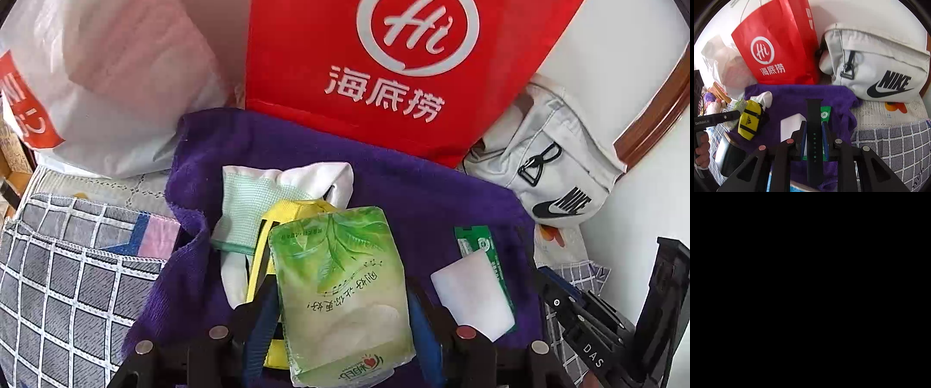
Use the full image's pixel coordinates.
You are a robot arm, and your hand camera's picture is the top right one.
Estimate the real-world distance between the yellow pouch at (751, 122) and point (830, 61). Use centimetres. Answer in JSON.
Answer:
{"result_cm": 25.9}
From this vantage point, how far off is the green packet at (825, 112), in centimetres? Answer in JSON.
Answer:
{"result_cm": 20.3}
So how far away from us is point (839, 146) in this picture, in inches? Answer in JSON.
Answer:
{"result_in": 2.6}
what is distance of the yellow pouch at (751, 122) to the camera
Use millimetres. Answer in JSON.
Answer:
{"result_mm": 198}
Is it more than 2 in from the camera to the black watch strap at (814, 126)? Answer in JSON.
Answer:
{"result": true}
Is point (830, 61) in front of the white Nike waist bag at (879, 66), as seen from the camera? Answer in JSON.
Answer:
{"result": false}
